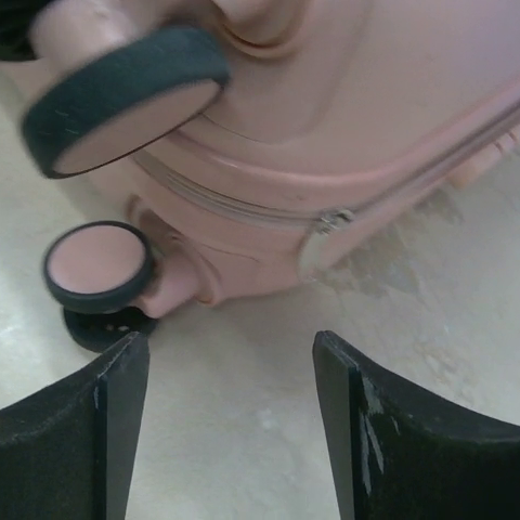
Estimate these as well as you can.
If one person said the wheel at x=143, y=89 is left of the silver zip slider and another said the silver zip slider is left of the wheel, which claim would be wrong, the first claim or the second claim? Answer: The second claim.
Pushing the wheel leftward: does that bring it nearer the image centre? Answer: No.
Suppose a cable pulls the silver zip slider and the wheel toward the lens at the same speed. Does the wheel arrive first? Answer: Yes.
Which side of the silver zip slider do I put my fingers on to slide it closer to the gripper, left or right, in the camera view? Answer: Right.
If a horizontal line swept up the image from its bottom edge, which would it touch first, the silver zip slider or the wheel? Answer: The silver zip slider.
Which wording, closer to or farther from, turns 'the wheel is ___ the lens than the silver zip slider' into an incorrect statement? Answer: Farther from.
